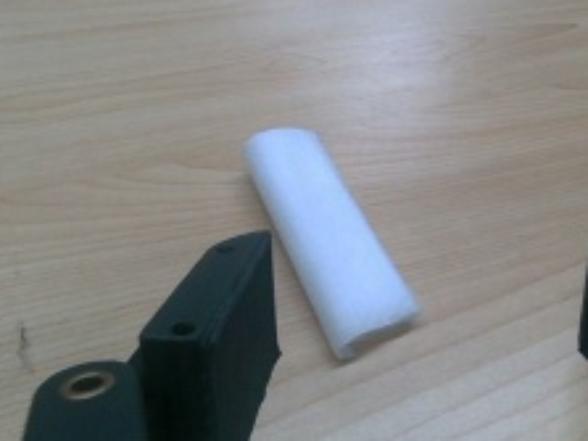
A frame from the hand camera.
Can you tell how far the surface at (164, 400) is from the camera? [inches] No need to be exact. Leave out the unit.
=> 3
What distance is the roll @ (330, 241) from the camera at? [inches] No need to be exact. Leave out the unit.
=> 8
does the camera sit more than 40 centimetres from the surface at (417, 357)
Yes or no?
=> No
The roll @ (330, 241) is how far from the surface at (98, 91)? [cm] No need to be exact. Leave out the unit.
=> 13
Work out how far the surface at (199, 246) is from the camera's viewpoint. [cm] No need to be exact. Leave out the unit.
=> 21
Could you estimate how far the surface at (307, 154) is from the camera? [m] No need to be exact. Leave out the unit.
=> 0.22
